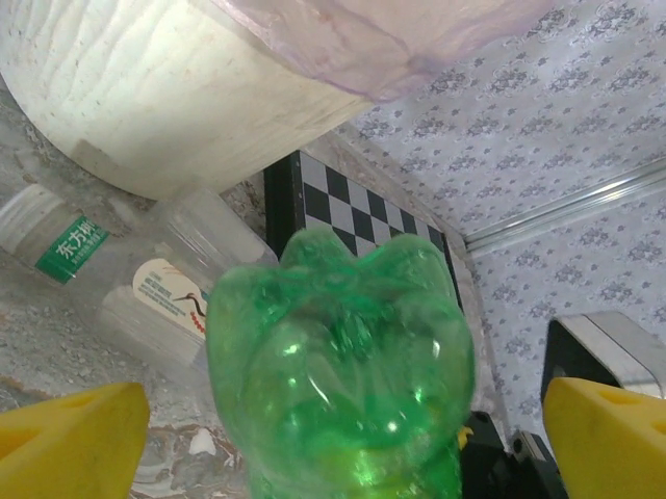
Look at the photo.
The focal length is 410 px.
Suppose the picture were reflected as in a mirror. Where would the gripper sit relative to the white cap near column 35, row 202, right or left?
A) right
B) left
B) left
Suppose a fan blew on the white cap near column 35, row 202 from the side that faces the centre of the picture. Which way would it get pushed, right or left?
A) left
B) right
A) left
